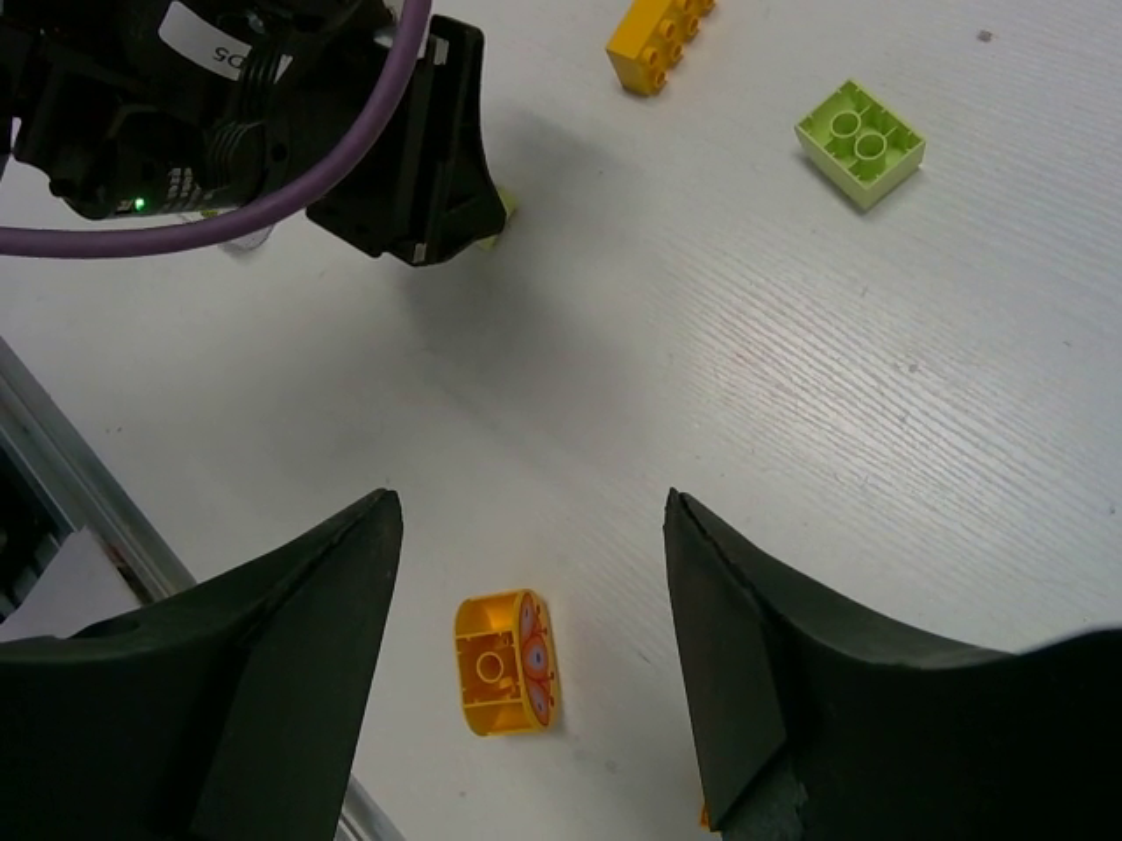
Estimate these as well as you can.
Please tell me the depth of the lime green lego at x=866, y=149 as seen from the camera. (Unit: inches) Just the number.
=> 12.1
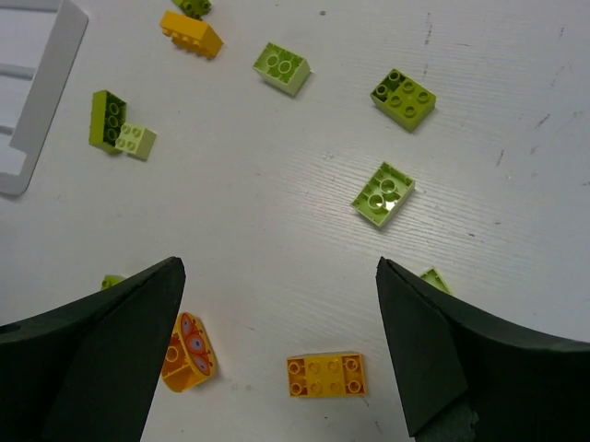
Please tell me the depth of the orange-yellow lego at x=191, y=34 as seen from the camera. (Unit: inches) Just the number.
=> 15.0
